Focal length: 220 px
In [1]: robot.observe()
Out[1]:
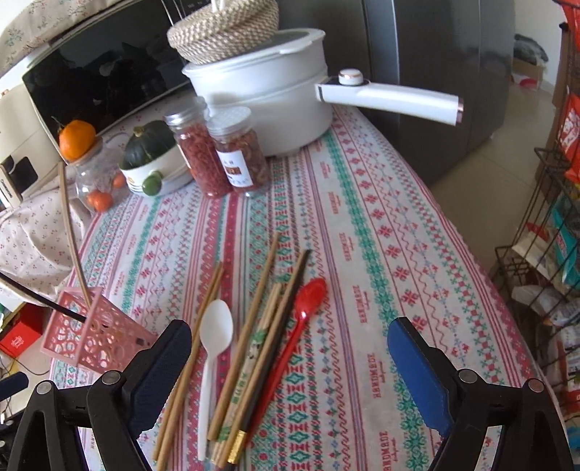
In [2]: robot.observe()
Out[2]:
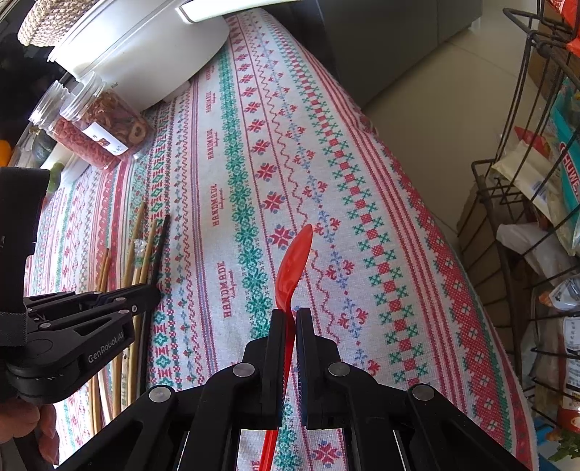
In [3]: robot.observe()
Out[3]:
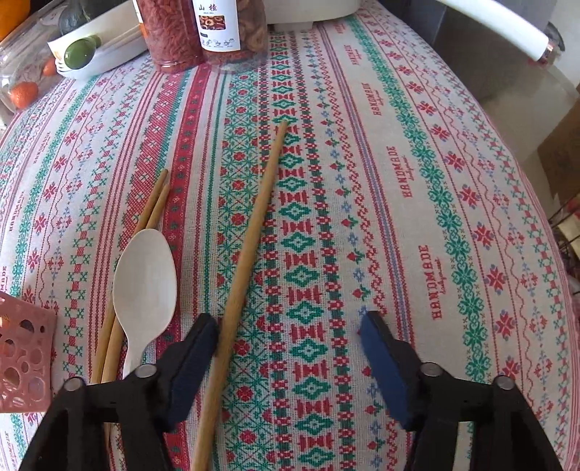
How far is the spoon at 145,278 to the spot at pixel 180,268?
2.1 centimetres.
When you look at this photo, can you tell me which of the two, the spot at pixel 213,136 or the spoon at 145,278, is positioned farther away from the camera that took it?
The spot at pixel 213,136.
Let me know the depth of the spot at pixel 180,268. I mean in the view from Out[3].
12.9 centimetres.
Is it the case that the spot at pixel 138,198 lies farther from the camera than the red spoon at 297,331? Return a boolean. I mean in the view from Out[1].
True
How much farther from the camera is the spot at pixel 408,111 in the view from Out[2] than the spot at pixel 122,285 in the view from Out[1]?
22.3 centimetres.
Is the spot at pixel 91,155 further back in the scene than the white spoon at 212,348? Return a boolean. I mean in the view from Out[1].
True
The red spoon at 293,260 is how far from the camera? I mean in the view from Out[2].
12.4 centimetres.
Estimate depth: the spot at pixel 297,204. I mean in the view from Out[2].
18.4 centimetres.
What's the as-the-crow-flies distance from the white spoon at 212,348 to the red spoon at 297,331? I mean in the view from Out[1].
8.3 centimetres.
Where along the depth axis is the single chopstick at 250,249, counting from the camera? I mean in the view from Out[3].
13.0 centimetres.
